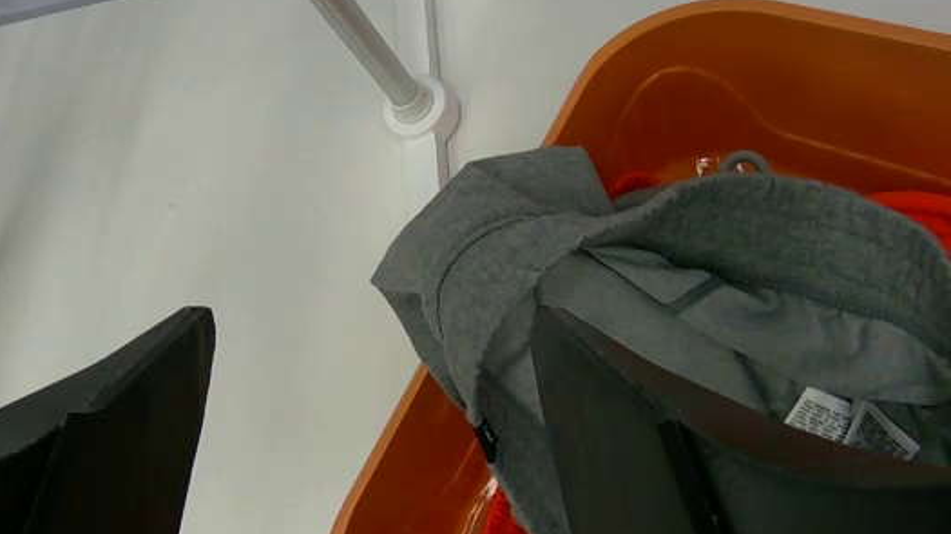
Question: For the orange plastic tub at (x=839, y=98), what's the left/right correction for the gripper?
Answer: Roughly 244 millimetres to the right.

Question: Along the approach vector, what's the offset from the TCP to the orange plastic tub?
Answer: About 207 millimetres along the axis.

